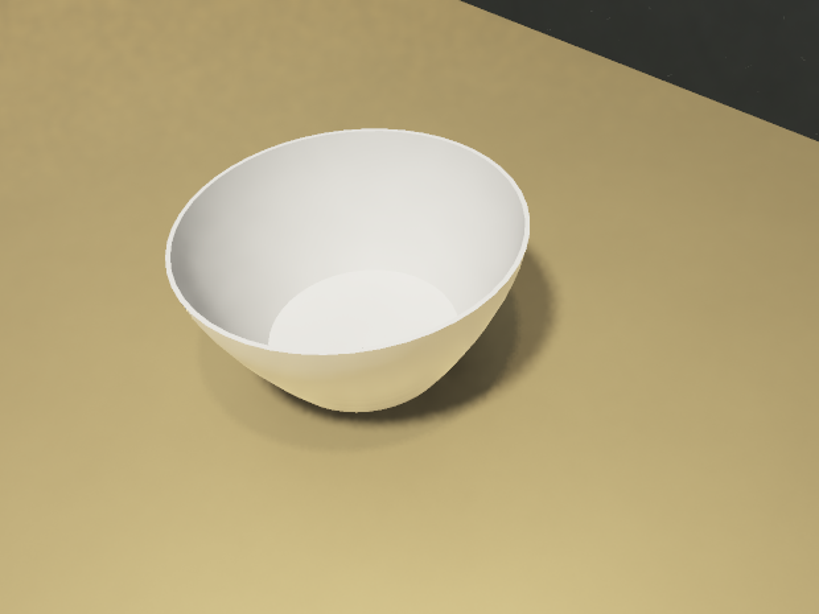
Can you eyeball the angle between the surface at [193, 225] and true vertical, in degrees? Around 14 deg.
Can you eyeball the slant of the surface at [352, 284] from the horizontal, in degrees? Around 0 deg.
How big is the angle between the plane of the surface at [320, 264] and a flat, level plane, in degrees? Around 59 deg.
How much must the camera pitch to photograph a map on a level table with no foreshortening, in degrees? Around 47 deg.
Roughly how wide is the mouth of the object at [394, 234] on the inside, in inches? Around 5.2 inches.
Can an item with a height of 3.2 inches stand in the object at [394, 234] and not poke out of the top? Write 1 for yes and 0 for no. 0
